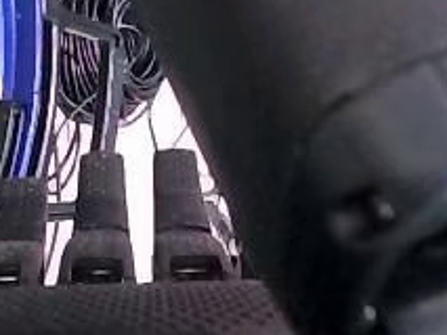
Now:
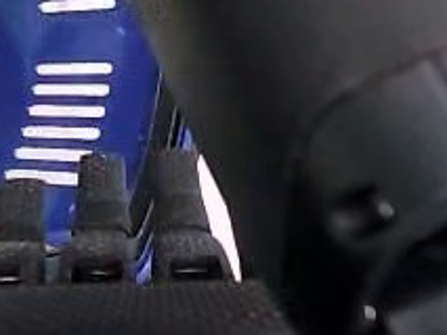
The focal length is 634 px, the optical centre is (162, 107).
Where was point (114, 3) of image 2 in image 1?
out of view
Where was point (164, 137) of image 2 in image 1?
out of view
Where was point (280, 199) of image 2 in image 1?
on the gripper
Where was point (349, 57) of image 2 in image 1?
on the gripper
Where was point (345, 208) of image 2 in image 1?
on the gripper
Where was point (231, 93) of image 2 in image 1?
on the gripper
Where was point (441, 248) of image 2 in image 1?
on the gripper
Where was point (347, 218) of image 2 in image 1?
on the gripper
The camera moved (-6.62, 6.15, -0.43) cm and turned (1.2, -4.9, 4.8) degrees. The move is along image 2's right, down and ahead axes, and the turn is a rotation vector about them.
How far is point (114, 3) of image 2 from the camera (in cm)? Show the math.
In image 1: out of view, so can't triangulate
Depth ≈ 40.4 cm
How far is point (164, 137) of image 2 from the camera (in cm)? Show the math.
In image 1: out of view, so can't triangulate
Depth ≈ 37.0 cm
